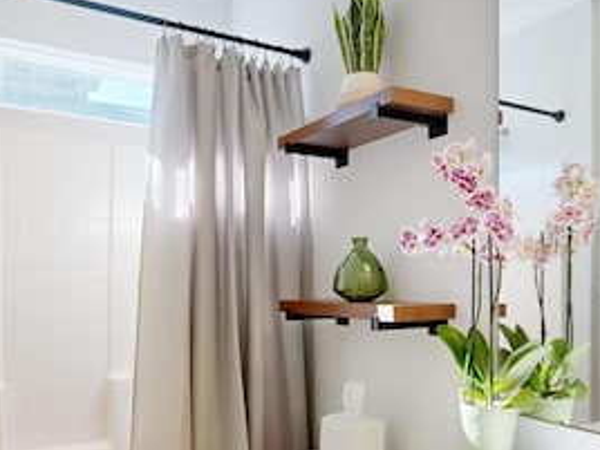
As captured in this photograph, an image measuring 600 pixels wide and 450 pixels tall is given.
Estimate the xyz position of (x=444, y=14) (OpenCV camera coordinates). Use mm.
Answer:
(365, -512, 1491)

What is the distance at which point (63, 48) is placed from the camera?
95.9 inches

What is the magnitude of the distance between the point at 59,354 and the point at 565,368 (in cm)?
194

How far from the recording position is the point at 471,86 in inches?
54.7

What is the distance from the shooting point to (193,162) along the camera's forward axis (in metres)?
1.87

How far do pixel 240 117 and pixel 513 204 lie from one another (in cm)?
102

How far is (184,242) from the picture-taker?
1825mm

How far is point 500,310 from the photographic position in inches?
48.5

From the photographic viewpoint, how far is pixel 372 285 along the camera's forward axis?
5.16 ft

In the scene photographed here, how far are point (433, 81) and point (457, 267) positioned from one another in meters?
0.48

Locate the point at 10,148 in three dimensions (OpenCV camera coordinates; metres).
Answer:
(-1.09, -0.27, 2.36)

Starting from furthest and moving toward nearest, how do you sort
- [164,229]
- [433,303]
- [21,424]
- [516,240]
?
[21,424]
[164,229]
[433,303]
[516,240]

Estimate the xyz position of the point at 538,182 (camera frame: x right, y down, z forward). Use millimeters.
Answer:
(496, -83, 1192)

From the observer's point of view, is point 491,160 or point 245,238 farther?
point 245,238

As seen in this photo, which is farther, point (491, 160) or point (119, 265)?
point (119, 265)

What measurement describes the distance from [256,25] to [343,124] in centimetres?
107

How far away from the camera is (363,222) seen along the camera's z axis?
1.74 m

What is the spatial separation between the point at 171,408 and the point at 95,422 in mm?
847

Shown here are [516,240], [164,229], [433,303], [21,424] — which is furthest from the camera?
[21,424]

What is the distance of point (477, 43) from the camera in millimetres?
1385

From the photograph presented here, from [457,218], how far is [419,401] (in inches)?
19.1

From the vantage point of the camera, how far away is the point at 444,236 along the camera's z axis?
1.18 m
